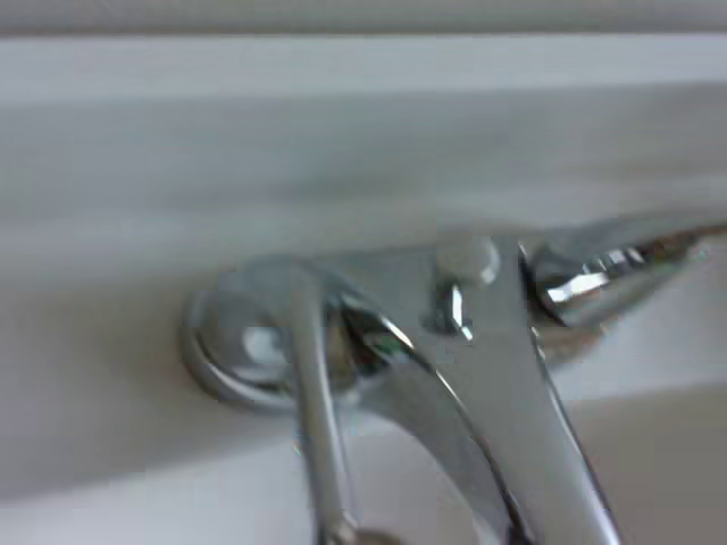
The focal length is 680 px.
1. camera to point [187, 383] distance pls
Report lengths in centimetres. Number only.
20.3
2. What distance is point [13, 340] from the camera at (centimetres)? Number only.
19.0
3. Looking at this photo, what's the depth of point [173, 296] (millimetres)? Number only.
200
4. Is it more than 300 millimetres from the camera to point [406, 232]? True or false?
false
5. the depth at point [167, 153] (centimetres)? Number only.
17.1
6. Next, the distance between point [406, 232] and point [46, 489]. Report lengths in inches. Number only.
5.1
